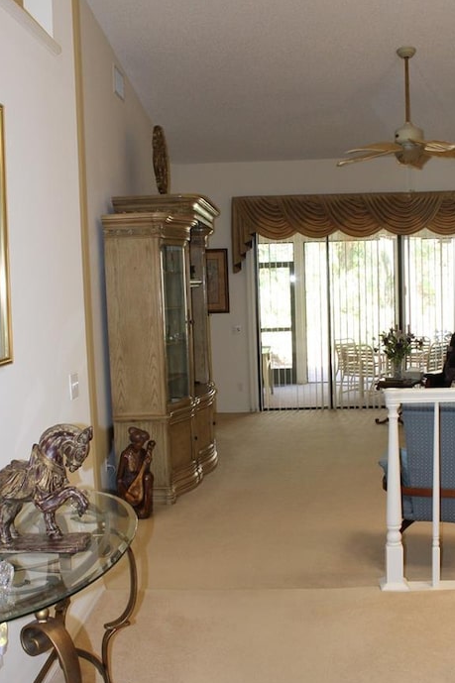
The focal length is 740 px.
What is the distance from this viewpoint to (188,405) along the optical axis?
17.9 feet

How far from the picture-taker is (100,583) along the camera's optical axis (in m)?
3.59

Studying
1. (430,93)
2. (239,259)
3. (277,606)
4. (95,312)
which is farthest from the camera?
(239,259)

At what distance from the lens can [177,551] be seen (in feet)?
13.7

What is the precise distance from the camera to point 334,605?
127 inches

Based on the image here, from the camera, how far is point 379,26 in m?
5.14

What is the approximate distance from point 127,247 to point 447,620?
3165 mm

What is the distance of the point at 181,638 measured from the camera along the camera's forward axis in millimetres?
3010

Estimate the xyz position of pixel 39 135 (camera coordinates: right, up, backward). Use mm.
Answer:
(-712, 780, -2852)

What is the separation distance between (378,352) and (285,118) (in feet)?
9.97

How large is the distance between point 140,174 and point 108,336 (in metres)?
2.13

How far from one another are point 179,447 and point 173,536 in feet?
3.26

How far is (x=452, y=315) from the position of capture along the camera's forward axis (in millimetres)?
8800

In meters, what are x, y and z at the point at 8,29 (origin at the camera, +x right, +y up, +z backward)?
(-0.73, 1.04, -2.53)

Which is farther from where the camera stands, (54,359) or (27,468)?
(54,359)

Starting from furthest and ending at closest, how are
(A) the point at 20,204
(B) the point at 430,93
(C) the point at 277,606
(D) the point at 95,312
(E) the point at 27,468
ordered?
(B) the point at 430,93
(D) the point at 95,312
(C) the point at 277,606
(A) the point at 20,204
(E) the point at 27,468

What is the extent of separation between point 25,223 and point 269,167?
6.36 meters

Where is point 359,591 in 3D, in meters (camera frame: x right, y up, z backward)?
(0.61, -1.15, -3.36)

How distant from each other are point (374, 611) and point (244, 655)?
0.64 m

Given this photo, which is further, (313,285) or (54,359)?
(313,285)

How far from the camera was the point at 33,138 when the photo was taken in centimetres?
278

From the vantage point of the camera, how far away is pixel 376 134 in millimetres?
7742

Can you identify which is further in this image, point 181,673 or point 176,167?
point 176,167
